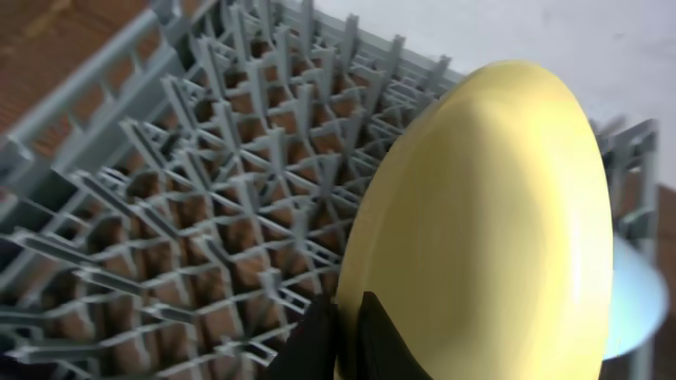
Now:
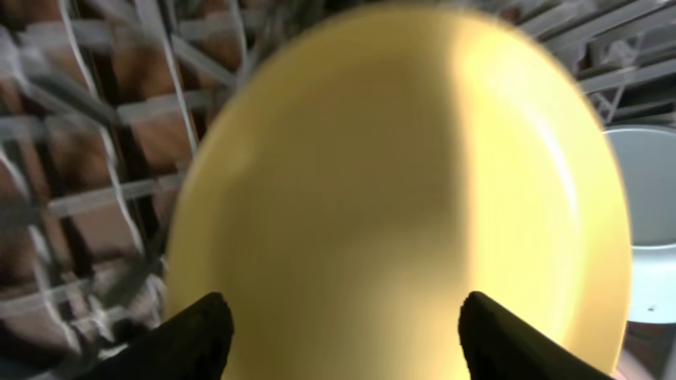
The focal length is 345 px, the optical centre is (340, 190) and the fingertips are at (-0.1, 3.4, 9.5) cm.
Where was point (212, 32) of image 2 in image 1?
[275, 209]
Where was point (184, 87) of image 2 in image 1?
[264, 240]
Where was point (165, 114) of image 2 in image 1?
[251, 255]
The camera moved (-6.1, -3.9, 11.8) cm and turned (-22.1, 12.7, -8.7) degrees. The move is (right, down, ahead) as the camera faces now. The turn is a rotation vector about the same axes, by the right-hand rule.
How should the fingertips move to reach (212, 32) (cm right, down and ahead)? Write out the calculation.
Same point in image 1: (275, 209)
Lens distortion: small
Corrected for the turn = (275, 209) rotated by (22.1, -12.7, 8.7) degrees = (192, 49)
Disparity in x = 192 − 212 = -20 px
Pixels from centre = 192 − 340 = -148 px
Depth = (focal length × move right − pixels from centre × move ahead) ÷ disparity = (345 × (-6.1) − (-148) × 11.8) ÷ (-20) = (-2104.5 − (-1746.4)) ÷ (-20) = -358.1 ÷ (-20) = 17.9 cm
Right of the camera ≈ -6.8 cm
Down from the camera ≈ -8.4 cm
From the fingertips = (right, down, depth) − fingertips = (-6.8, -8.4, 17.9) − (-0.1, 3.4, 9.5) = (-6.7, -11.8, 8.4) cm
Would the fingertips close on that exact spot? no
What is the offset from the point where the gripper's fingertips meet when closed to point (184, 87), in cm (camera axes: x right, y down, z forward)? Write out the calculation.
Same point in image 1: (264, 240)
Lens distortion: small
Corrected for the turn = (264, 240) rotated by (22.1, -12.7, 8.7) degrees = (177, 83)
Disparity in x = 177 − 184 = -7 px, too small to triangulate
Estimated depth ≈ 18.1 cm
Right of the camera ≈ -8.3 cm
Down from the camera ≈ -5.5 cm
From the fingertips = (right, down, depth) − fingertips = (-8.3, -5.5, 18.1) − (-0.1, 3.4, 9.5) = (-8.2, -8.9, 8.6) cm
Would the fingertips close on that exact spot? no
